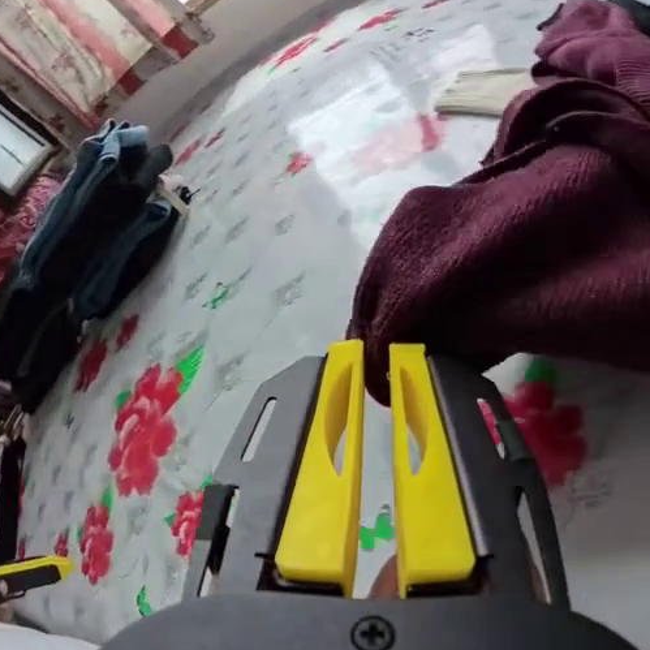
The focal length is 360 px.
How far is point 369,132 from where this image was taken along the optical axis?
0.541m

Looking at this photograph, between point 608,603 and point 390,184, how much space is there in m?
0.471

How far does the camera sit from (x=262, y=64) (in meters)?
1.331

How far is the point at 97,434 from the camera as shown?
1.956 ft

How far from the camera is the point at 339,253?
42.7 centimetres

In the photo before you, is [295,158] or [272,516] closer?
[272,516]

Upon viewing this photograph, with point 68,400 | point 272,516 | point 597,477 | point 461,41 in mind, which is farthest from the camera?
point 68,400

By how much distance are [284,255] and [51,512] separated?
73.8 centimetres

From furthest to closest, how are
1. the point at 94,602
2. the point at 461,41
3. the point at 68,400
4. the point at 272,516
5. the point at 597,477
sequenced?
1. the point at 68,400
2. the point at 461,41
3. the point at 94,602
4. the point at 597,477
5. the point at 272,516

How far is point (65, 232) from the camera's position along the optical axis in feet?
2.153

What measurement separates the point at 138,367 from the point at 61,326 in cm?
50.6

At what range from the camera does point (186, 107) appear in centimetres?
159.8

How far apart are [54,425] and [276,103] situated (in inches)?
40.07

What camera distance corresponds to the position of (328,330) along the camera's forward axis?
1.225 feet

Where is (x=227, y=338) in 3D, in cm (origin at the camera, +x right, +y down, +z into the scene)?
(-12.9, 1.6, 47.2)

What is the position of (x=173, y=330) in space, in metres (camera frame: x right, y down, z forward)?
(-0.248, 0.006, 0.576)

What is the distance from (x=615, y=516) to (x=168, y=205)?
2.845 ft

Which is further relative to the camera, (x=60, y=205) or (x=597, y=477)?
(x=60, y=205)

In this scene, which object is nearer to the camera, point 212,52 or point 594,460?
point 594,460

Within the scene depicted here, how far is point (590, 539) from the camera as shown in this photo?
162mm

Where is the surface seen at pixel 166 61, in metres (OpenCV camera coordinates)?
(-0.760, -1.223, 1.384)

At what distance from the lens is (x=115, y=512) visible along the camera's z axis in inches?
18.03

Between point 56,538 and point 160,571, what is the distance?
41.5 centimetres
